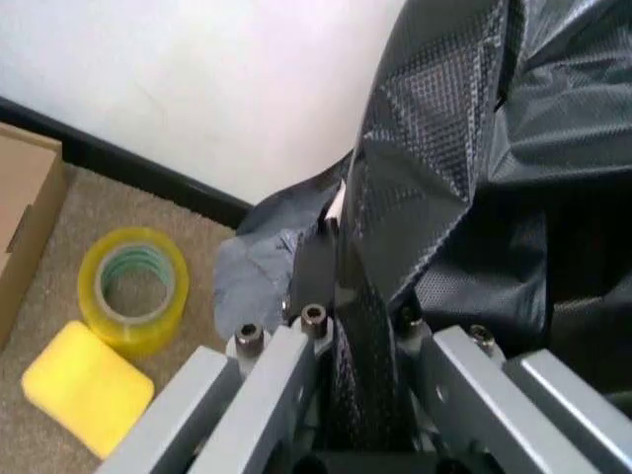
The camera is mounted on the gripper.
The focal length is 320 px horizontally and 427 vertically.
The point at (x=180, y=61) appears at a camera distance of 14.5 inches.
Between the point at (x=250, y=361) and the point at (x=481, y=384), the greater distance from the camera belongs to the point at (x=250, y=361).
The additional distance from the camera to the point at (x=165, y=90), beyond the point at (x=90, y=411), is 2.7 inches.
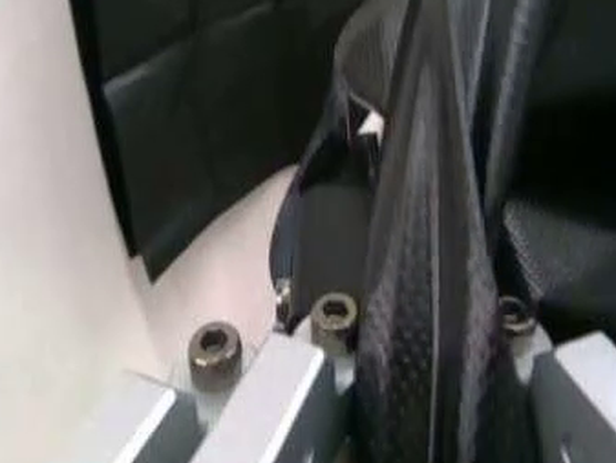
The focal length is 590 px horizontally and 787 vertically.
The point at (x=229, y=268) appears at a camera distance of 21.4 inches.
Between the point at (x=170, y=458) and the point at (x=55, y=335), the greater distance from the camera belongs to the point at (x=55, y=335).
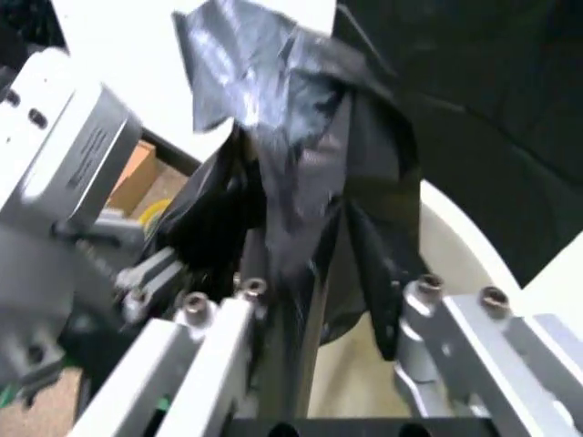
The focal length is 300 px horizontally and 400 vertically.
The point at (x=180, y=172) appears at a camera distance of 27.2 inches.
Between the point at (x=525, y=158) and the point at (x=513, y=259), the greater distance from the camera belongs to the point at (x=513, y=259).
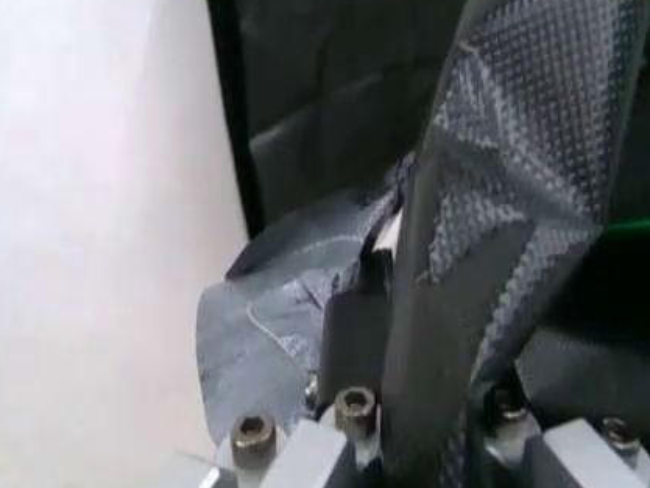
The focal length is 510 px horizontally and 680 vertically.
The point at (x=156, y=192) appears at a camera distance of 16.5 inches.
